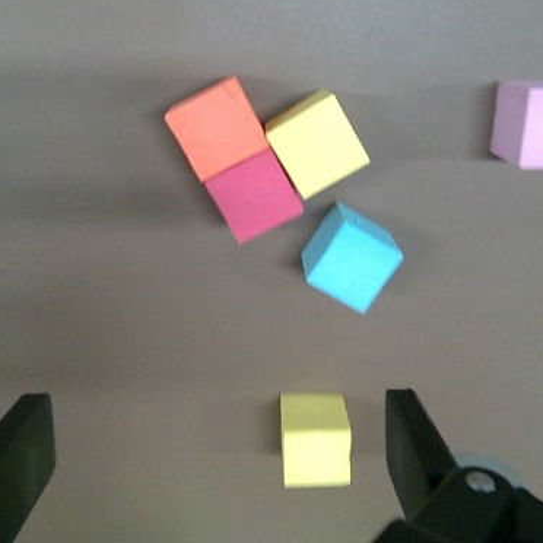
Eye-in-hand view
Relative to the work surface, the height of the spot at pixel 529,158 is 5.5 cm.
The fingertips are 35.3 cm off the work surface.
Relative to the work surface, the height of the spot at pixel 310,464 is 5.3 cm.
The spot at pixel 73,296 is 0.0 cm above the work surface.
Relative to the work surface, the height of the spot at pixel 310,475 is 5.3 cm.
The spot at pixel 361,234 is 5.8 cm above the work surface.
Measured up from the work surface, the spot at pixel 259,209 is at 5.7 cm.
